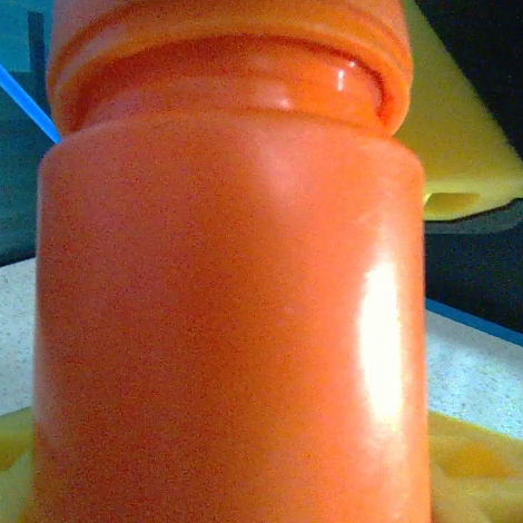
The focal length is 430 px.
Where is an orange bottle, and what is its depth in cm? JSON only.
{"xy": [230, 353], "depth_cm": 4.4}
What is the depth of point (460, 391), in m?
0.435
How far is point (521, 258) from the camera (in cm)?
56.0
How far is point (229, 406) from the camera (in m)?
0.044
